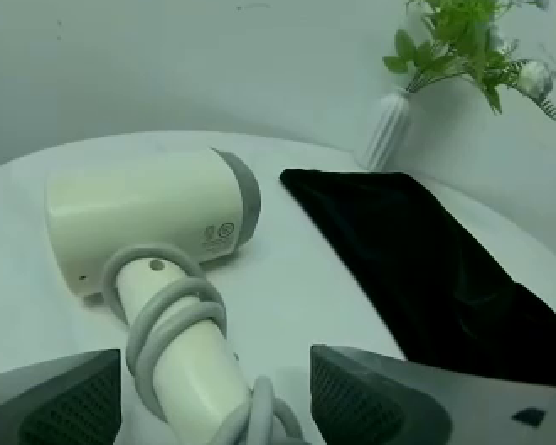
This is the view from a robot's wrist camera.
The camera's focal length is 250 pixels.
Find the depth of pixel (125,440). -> The depth at pixel (125,440) is 8.3cm.
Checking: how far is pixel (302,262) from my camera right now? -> The range from the camera to pixel (302,262) is 20.7cm.
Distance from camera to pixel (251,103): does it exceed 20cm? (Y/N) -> Y.
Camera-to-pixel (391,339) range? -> The z-distance from the camera to pixel (391,339) is 17.4cm.
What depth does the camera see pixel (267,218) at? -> As far as I can tell, pixel (267,218) is 23.6cm from the camera.
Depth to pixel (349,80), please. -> The photo places pixel (349,80) at a depth of 36.4cm.
